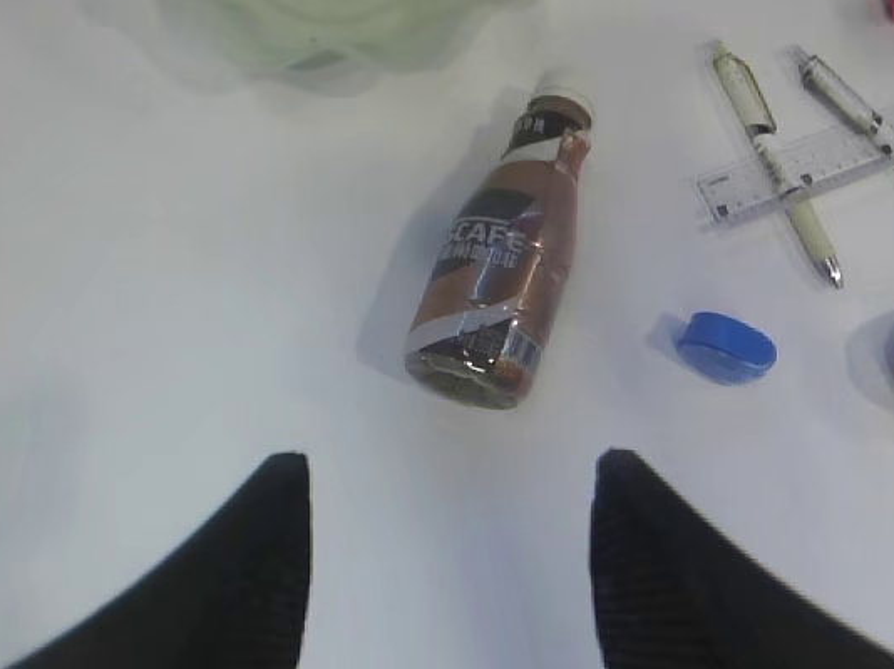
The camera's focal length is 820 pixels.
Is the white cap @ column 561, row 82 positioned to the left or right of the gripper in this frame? right
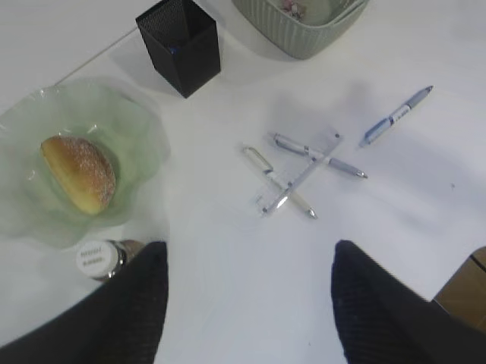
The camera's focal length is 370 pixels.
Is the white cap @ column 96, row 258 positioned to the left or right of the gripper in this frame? left
